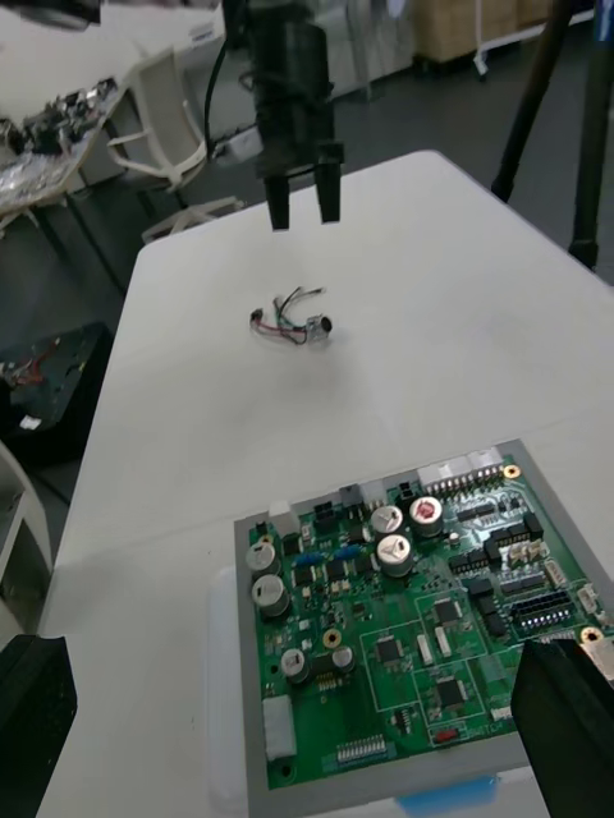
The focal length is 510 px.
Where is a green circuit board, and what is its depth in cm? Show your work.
Pixel: (441, 652)
Opposite edges: (258, 651), (583, 575)
Span in the image = √((583 - 258)² + (651 - 575)²) = 334 px
Physical span ≈ 17.0 cm
Depth = focal length × physical span / span in the image = 510 × 17.0 / 334 = 26.0 cm
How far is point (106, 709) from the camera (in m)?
0.406
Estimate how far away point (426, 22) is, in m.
3.807
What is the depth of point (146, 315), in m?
0.921
